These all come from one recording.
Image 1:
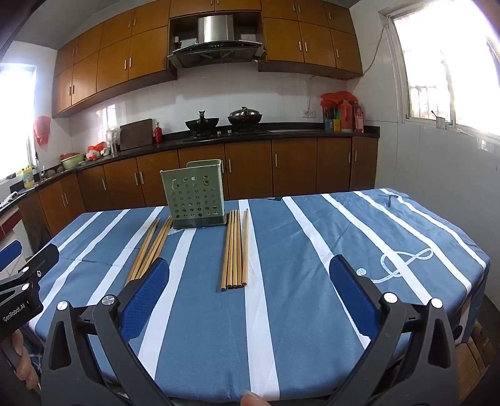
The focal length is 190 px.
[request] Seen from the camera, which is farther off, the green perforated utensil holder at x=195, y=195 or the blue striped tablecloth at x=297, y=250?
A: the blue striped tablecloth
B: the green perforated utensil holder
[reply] B
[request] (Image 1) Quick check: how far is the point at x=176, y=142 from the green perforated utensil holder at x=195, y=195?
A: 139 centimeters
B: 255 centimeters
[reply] A
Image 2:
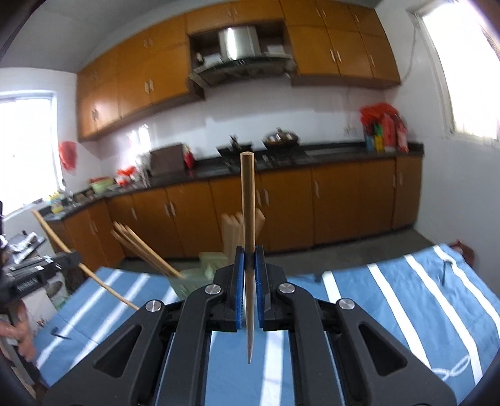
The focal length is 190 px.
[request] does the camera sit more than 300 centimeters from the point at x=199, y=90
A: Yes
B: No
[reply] B
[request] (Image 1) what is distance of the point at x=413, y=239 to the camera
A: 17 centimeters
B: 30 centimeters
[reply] B
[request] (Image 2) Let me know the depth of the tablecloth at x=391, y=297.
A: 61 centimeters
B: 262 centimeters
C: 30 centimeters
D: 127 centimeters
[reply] C
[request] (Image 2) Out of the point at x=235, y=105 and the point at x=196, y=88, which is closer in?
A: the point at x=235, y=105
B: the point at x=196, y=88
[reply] B
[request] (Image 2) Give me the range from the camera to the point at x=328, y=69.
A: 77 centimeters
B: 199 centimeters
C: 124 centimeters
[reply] C
